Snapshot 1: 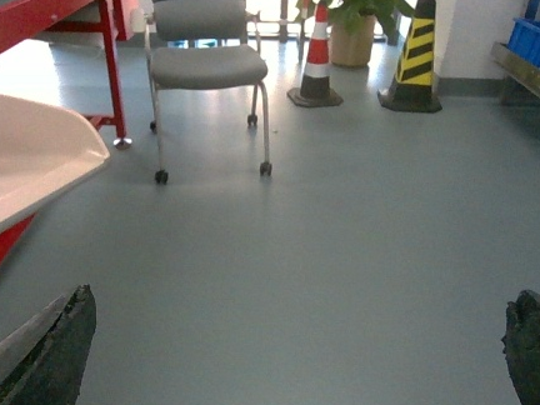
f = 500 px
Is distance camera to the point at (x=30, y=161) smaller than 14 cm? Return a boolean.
False
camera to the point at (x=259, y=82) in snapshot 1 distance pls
207.4 cm
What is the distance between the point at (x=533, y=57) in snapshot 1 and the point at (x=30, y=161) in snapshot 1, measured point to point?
269.4 cm
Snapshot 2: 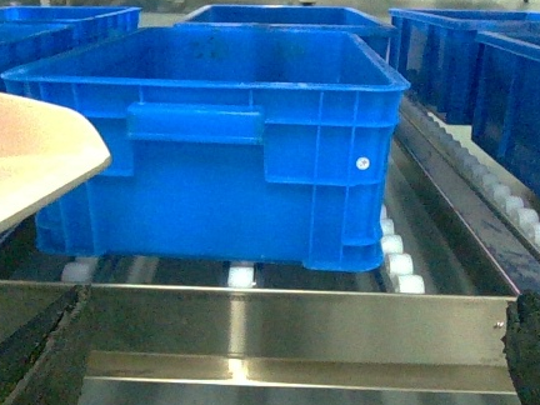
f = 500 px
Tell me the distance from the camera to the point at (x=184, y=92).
37.5 cm
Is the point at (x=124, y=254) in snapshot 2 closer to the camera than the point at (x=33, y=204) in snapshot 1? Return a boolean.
False
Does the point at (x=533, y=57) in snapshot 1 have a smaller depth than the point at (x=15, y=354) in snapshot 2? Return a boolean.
False
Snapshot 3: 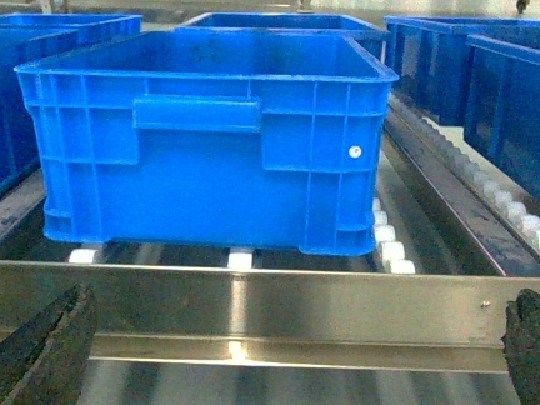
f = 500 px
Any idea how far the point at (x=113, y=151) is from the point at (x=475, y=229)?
35.0 cm
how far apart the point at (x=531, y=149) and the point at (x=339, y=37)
32.4 cm
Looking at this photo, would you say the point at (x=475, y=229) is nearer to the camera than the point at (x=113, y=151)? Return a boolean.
False
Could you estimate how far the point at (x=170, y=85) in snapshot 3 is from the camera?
40.0 cm
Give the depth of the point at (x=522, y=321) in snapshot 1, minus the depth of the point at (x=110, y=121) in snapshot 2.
-28.9 cm
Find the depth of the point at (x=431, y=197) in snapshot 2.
60.1 cm
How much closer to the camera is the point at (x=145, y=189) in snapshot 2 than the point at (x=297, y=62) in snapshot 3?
39.2 cm
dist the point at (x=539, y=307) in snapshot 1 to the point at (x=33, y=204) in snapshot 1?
24.3 cm
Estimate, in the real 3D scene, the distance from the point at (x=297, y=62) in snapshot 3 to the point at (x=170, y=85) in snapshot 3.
44.5 cm
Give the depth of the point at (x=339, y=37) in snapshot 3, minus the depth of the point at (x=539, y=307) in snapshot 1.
68.3 cm
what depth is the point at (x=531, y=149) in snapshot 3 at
63.2 cm
